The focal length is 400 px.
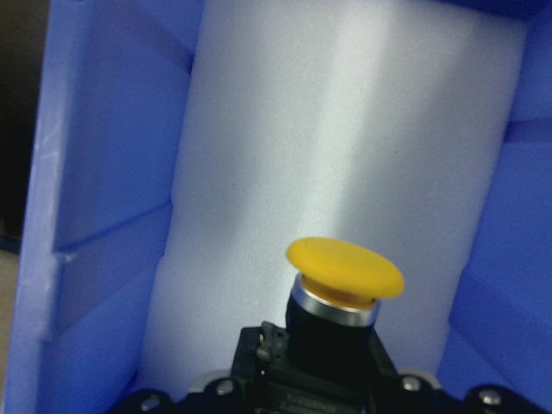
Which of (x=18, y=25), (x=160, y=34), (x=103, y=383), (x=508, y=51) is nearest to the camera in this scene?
(x=160, y=34)

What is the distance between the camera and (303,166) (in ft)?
0.739

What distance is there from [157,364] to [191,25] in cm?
19.4

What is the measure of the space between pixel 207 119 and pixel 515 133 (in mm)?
164

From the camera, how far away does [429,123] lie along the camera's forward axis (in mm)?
219

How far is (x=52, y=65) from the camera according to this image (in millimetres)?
116

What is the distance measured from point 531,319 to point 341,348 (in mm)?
97

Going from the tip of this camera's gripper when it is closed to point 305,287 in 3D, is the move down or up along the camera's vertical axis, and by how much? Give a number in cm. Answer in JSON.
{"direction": "up", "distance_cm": 3.1}

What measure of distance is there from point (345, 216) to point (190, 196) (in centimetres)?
8.9

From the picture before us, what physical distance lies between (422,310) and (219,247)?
0.124 meters

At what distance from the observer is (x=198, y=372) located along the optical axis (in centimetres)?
24.4

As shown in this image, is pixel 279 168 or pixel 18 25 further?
pixel 18 25

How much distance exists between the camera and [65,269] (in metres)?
0.130

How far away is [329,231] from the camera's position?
0.230m

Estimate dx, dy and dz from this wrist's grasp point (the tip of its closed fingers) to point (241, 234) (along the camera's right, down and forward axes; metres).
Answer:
(-0.033, -0.042, 0.072)

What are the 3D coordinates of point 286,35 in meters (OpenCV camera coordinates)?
(0.005, -0.092, 0.216)

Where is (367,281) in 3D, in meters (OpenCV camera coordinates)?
(0.029, 0.024, 0.129)

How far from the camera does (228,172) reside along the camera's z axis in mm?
227

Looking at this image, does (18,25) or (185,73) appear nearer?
(185,73)

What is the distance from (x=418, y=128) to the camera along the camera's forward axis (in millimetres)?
220

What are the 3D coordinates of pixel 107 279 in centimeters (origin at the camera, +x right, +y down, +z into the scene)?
(-7.0, 3.0, 16.5)

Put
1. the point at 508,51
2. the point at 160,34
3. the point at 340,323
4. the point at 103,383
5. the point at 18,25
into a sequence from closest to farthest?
the point at 340,323
the point at 160,34
the point at 103,383
the point at 508,51
the point at 18,25

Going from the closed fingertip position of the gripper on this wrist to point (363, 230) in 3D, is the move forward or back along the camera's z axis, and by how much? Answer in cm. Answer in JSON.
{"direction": "forward", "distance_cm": 6.8}

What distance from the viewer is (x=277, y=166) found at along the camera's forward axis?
0.741ft

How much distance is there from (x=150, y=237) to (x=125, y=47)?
0.097 meters

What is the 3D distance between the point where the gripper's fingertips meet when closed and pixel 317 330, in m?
0.037
